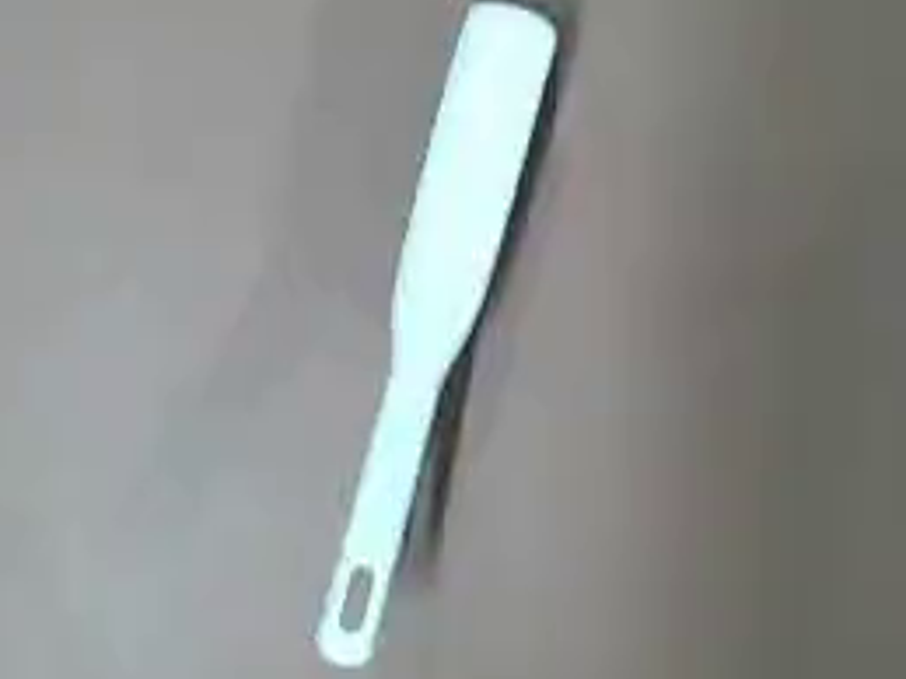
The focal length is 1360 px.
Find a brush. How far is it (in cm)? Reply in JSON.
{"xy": [456, 236], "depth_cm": 56.6}
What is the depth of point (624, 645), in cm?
63.2
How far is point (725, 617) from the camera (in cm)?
62.9
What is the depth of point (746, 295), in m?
0.606
